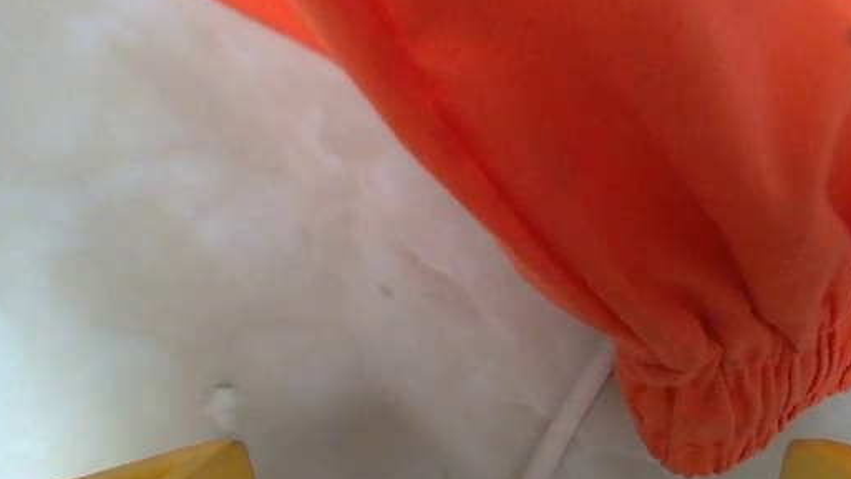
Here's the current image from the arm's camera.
Question: If this photo were placed immediately to the right of another photo, would the gathered waistband near (846, 337) be closer to the join than to this photo's outer edge?
Answer: no

Question: Zoomed in at the top of this image and scrolling down, which of the white drawstring near (548, 461) or the gathered waistband near (846, 337) comes into view first?
Answer: the gathered waistband

Question: Between the white drawstring near (548, 461) and the gathered waistband near (846, 337), which would max() with key set to pixel x return, the white drawstring near (548, 461) or the gathered waistband near (846, 337)?
Answer: the gathered waistband

